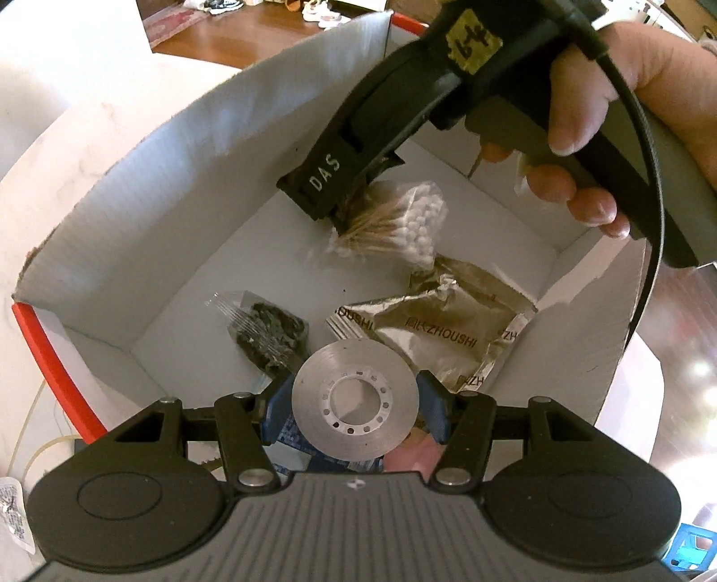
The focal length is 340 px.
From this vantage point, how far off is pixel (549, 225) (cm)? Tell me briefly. 22.7cm, roughly.
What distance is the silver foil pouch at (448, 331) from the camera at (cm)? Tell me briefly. About 19.5cm.
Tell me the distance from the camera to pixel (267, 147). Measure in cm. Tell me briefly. Roughly 18.2cm from the viewpoint.
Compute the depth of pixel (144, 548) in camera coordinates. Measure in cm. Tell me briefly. About 3.8cm.
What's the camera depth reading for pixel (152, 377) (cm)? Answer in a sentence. I'd say 18.9cm.
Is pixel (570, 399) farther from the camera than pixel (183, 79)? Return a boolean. false
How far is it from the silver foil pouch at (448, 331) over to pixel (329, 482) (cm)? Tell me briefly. 14.9cm or so.
